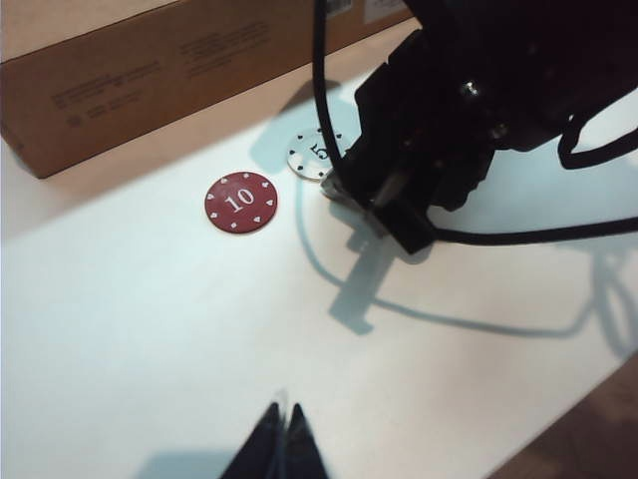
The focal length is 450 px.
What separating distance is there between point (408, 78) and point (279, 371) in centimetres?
13.3

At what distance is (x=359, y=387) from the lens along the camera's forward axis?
19.8cm

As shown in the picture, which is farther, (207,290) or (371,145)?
(207,290)

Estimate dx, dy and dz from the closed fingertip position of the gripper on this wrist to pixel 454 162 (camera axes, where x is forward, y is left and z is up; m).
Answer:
(0.063, -0.053, 0.065)

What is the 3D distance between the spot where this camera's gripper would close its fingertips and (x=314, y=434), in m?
0.10

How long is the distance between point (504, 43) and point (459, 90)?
0.062 ft

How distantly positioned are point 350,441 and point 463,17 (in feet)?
0.53

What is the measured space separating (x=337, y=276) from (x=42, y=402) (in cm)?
14.0

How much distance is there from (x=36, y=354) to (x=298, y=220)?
136mm

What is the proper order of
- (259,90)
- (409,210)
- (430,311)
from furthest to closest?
1. (259,90)
2. (430,311)
3. (409,210)

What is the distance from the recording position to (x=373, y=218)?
0.24 metres

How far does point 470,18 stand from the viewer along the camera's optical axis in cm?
14.0

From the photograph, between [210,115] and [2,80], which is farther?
[210,115]

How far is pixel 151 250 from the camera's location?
230 millimetres

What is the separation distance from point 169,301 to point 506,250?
169mm

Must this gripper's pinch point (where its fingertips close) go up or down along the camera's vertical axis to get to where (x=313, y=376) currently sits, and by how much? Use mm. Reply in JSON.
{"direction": "down", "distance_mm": 22}

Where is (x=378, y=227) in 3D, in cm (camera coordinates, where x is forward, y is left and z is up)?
(23.8, -2.7, 0.7)

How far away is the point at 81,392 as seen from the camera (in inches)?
7.73

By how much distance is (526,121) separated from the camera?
0.500 ft

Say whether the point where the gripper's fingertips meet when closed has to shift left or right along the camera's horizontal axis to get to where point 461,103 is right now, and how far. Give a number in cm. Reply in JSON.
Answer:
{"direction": "right", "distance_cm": 5.4}

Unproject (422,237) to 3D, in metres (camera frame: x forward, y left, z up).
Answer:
(0.127, -0.027, 0.001)

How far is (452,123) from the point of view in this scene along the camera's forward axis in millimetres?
155

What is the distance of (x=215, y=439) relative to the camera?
0.615ft

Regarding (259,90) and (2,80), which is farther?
(259,90)

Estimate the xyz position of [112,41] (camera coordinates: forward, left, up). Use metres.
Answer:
(0.221, 0.104, 0.097)

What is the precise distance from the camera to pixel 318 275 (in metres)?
0.22

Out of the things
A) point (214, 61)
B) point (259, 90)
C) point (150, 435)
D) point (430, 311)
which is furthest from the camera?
point (259, 90)
